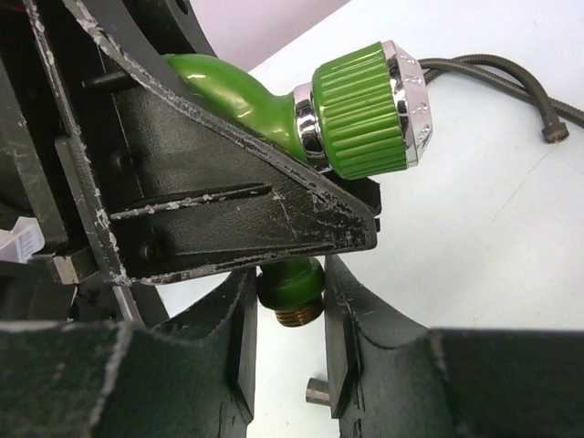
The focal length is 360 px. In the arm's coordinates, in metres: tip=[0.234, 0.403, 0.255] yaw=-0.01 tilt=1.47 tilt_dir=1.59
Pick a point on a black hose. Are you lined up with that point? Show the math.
Black hose: pixel (554, 131)
Going straight down, the gripper lands at: (293, 261)
Error right in the picture ≈ 0.232 m
Error up in the picture ≈ 0.220 m
Picture right, in the arm's axes = (cos(yaw), sin(yaw)) = (cos(-0.01), sin(-0.01)) = (1.000, -0.010)
Picture up, in the arm's axes = (-sin(yaw), cos(yaw)) = (0.010, 1.000)
Move = error right * picture right + error up * picture up = 0.232 * (1.000, -0.010) + 0.220 * (0.010, 1.000) = (0.234, 0.218) m
New position = tip + move = (0.234, 0.403) + (0.234, 0.218) = (0.468, 0.621) m
Length of the move = sqrt(0.234^2 + 0.218^2) = 0.320 m
Lined up (within 0.02 m)? 0.320 >= 0.02, so no
